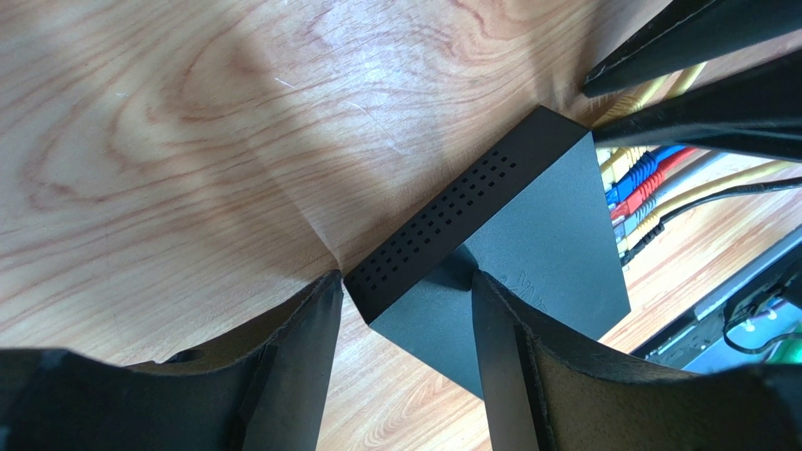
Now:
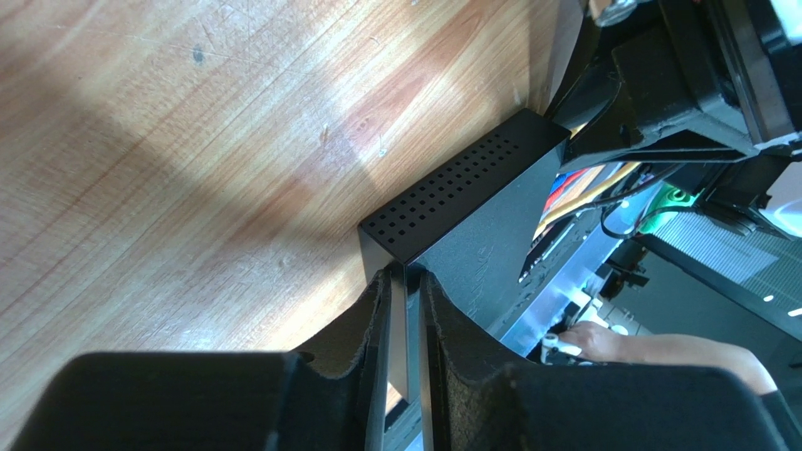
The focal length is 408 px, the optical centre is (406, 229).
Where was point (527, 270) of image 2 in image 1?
[642, 360]
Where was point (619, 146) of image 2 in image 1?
moved
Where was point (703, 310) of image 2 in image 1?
out of view
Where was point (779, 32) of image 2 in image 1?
out of view
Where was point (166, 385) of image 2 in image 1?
on the gripper
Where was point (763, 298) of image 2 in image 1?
out of view
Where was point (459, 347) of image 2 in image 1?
on the gripper
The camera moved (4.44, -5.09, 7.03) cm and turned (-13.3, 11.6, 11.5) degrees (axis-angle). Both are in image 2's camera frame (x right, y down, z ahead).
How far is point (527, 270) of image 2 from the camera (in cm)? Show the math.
Same point in image 1: (642, 360)
Lens distortion: small
With the camera's turn undone = (642, 360) rotated by (13.3, -11.6, -11.5) degrees = (546, 219)
Disparity in y = 219 - 270 = -51 px
Pixels from centre = 219 - 229 = -10 px
Depth = (focal length * move down - pixels from centre * move ahead) / disparity = (408 * (-5.09) - (-10) * 7.03) / (-51) = (-2076.72 - (-70.3)) / (-51) = -2006.42 / (-51) = 39.3 cm
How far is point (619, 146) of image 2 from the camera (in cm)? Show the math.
Same point in image 1: it moved, so can't triangulate
Estimated depth: about 15.9 cm
